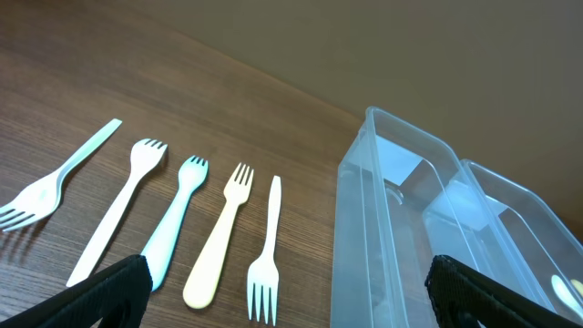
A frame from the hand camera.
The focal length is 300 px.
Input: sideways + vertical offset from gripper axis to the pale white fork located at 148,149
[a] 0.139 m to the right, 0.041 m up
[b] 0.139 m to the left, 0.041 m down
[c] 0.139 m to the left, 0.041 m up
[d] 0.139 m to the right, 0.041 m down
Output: b
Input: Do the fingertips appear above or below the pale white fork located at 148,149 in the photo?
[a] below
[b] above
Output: a
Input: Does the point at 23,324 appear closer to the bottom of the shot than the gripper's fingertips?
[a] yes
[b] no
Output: a
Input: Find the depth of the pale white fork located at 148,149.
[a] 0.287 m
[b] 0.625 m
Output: a
